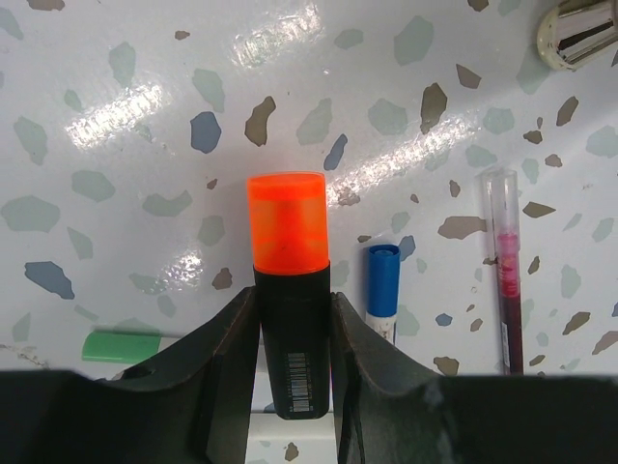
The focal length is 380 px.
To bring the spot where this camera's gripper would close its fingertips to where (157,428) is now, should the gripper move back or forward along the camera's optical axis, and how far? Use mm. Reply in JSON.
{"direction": "back", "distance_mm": 98}

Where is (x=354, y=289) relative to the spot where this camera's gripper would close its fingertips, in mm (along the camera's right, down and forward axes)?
(27, 2, 35)

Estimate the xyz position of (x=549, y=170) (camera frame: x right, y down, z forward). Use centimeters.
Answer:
(11.5, -3.1, 18.2)

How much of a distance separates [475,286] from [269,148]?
0.13 metres

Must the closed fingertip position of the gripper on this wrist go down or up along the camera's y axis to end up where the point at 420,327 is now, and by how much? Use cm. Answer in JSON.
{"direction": "down", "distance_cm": 2.4}

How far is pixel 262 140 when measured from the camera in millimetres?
153

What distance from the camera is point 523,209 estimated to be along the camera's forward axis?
187 millimetres

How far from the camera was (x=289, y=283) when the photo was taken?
129 millimetres

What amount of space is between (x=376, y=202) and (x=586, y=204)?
4.52 inches

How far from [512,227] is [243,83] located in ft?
0.45

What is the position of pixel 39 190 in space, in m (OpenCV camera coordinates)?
(-0.107, -0.017, 0.144)

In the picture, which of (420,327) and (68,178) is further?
(420,327)

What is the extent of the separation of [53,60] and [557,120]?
210 mm

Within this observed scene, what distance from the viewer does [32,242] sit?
0.15 metres

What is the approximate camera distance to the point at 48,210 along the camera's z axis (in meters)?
0.15

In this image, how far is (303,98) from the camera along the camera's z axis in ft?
0.49

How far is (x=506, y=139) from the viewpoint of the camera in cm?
17.2

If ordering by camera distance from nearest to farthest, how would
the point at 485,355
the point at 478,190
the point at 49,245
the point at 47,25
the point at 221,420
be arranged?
the point at 221,420, the point at 47,25, the point at 49,245, the point at 478,190, the point at 485,355

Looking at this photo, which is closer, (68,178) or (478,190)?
(68,178)

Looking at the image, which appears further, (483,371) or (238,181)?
(483,371)

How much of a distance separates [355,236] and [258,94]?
2.93 inches

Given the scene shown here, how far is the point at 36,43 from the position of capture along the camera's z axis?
0.422ft

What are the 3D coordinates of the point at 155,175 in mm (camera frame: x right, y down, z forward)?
(-64, -24, 150)

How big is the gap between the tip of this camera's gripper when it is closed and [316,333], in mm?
18

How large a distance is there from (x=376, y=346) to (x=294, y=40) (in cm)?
11.7

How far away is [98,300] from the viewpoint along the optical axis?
16.2cm

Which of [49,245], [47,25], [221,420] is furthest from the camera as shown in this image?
[49,245]
